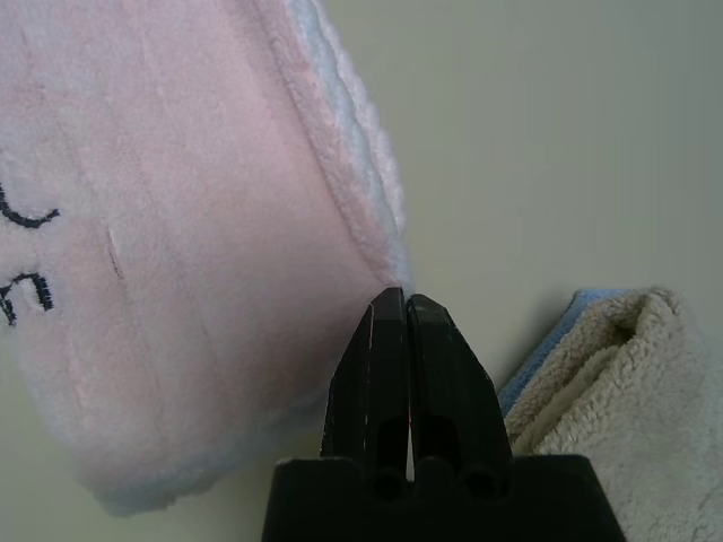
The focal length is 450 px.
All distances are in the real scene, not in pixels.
The straight-line distance between the spot at pixel [228, 465] and the spot at pixel [293, 315] is 2 inches.
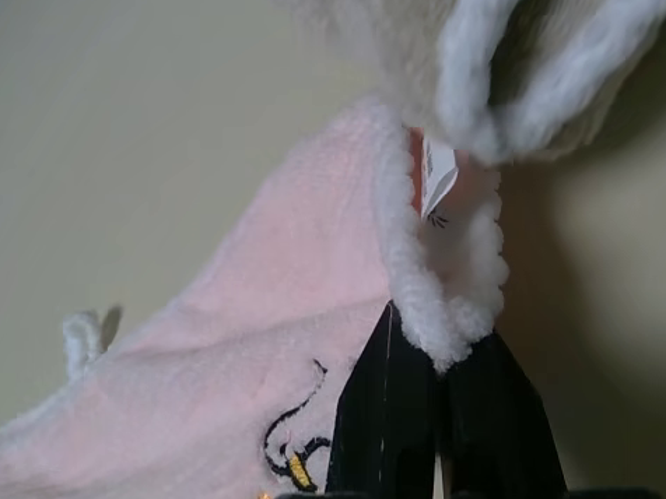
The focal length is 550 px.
The straight-line distance between the spot at pixel [37, 389] and the spot at pixel [319, 39] is 10 inches.
